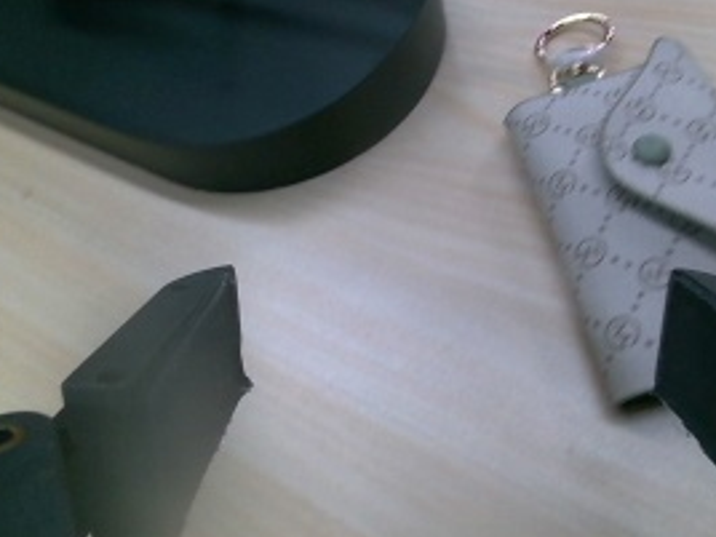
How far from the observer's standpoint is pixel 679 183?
15.2 centimetres

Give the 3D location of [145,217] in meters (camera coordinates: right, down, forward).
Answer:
(-0.082, -0.020, 0.232)

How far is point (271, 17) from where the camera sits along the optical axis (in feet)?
0.879

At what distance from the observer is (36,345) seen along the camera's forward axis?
8.51 inches

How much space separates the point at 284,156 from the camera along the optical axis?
0.680 ft

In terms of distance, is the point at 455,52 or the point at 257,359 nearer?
the point at 257,359

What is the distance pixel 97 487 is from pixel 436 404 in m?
0.114

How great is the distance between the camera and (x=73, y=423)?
2.65 inches

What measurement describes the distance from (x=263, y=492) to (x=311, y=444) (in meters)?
0.019

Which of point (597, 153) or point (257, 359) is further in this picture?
point (257, 359)

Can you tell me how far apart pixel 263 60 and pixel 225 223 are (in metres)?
0.082

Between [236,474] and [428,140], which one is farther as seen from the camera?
[428,140]

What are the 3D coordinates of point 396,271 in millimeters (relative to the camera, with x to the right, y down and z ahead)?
(13, 1, 193)

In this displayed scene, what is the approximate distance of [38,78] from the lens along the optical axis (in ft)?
0.961

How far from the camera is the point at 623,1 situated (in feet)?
0.731

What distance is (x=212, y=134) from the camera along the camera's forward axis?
243 mm

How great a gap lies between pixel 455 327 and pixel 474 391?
2.1 cm
